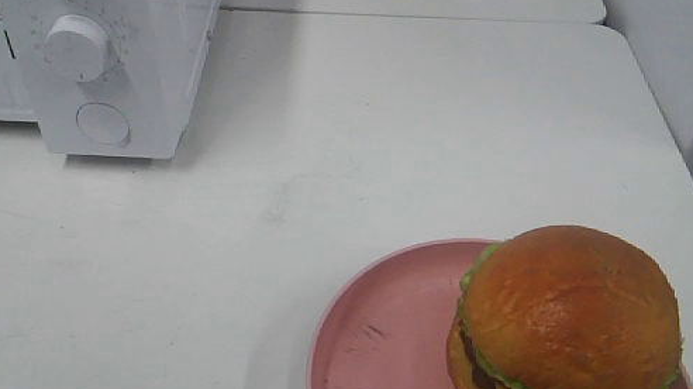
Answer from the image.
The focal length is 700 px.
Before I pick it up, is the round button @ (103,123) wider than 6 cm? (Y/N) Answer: N.
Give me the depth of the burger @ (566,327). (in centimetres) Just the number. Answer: 31.9
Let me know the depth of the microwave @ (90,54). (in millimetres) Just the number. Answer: 438
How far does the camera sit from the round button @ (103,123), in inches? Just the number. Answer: 19.6
